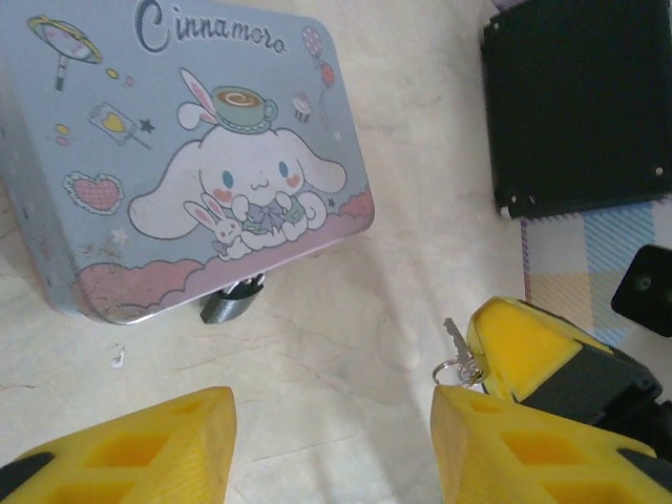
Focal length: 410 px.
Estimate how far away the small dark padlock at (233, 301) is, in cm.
24.8
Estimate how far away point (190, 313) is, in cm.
24.7
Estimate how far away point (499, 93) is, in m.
0.585
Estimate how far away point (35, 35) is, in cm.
13.8
